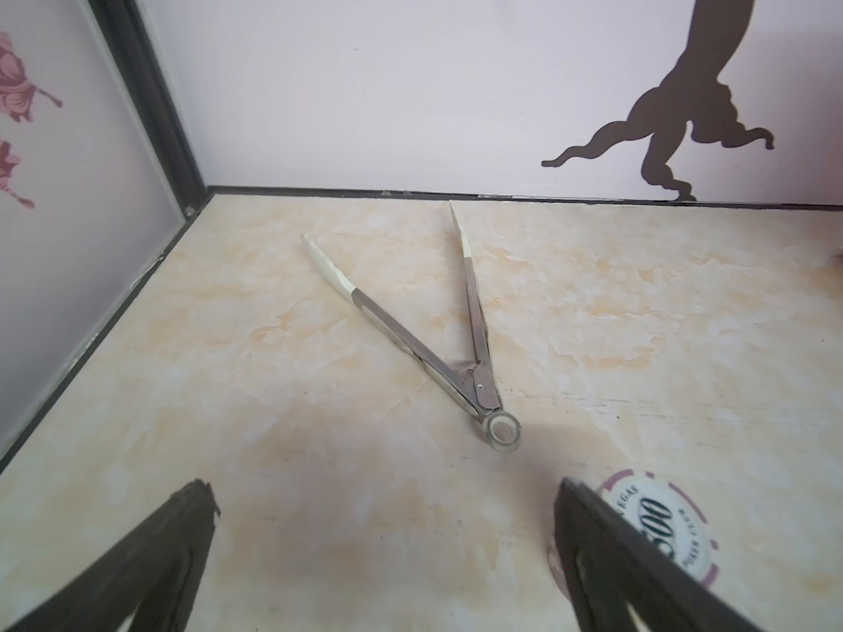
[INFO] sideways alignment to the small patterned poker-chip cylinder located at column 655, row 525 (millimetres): 105 to the right
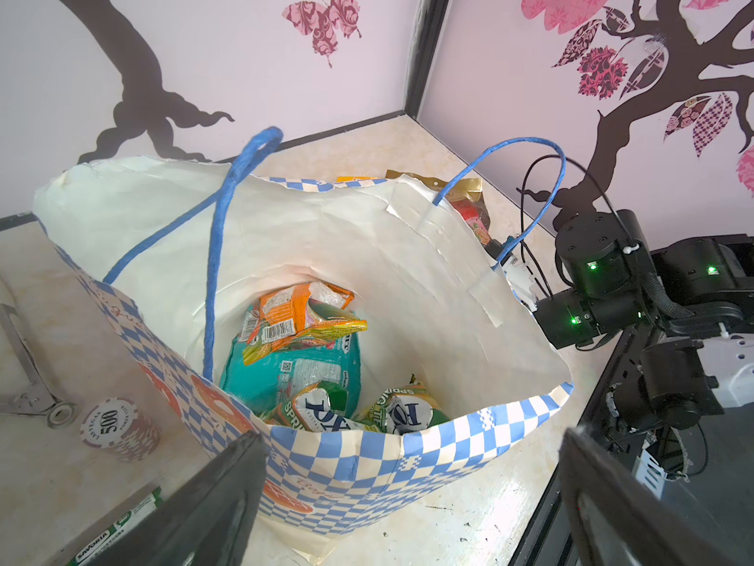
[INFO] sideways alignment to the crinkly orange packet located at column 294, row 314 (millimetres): 123 to the left
